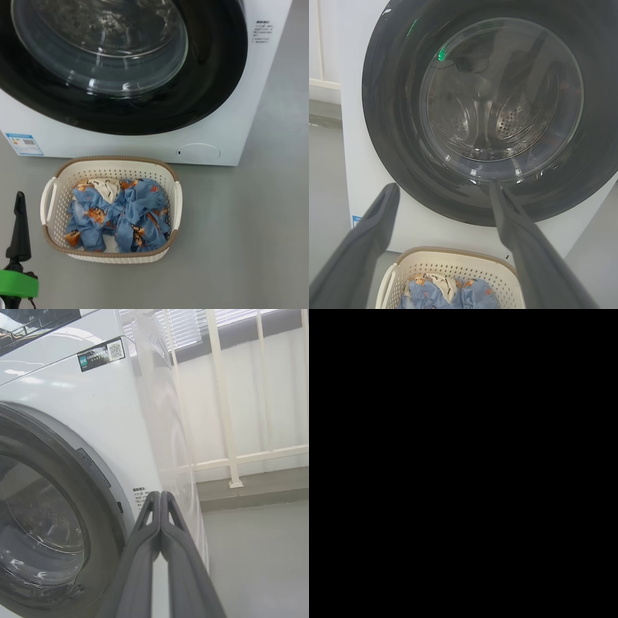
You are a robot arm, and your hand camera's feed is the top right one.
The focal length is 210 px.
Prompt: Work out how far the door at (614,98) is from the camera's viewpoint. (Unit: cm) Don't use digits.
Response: Thirty-six centimetres

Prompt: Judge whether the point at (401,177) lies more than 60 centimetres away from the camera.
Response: No

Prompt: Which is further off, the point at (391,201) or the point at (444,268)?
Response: The point at (444,268)

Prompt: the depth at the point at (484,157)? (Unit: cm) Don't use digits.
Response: Forty-nine centimetres

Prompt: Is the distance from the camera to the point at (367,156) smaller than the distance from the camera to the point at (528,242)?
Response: No

